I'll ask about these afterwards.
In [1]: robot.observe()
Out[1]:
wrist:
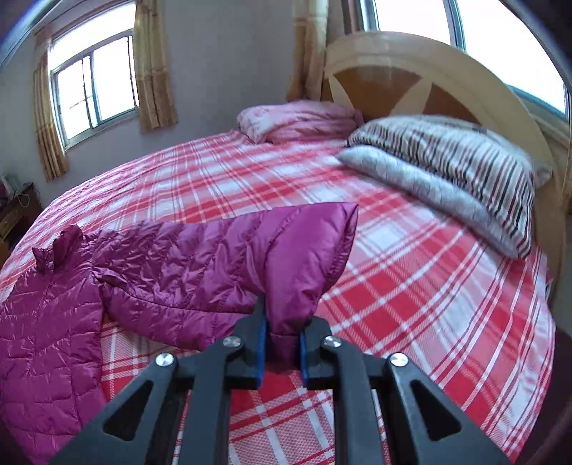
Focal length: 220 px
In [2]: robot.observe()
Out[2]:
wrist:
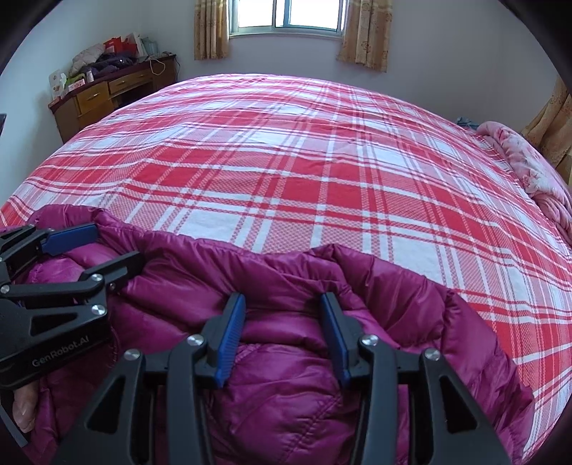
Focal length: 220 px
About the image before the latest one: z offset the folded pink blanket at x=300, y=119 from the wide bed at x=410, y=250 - 50.5 cm
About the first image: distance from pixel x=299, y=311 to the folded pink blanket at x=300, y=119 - 87.6 cm
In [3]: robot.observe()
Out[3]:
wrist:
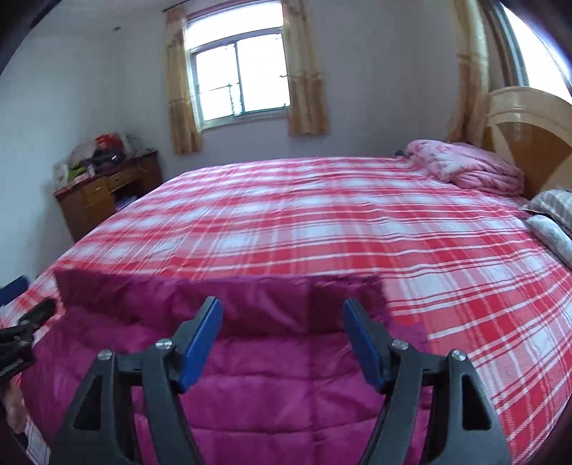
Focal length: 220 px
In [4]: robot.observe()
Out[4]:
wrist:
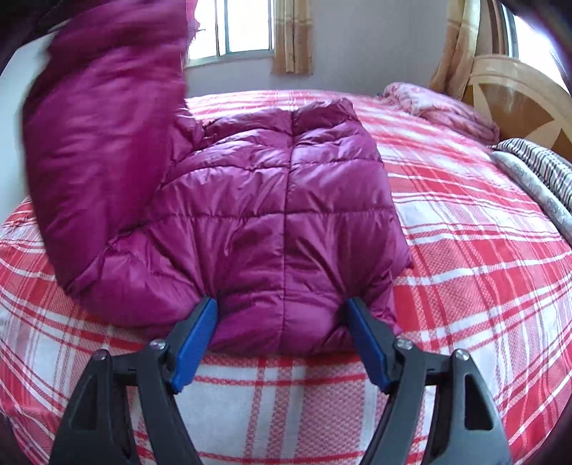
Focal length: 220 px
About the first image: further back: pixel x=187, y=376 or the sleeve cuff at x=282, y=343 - The sleeve cuff at x=282, y=343
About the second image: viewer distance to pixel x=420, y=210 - 17.3 cm
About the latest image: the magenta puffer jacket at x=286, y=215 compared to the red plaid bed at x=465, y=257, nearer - The magenta puffer jacket
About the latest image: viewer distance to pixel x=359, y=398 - 8.4 cm
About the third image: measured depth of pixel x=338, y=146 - 182.7 cm
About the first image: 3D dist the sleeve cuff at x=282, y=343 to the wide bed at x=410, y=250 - 27.0 cm
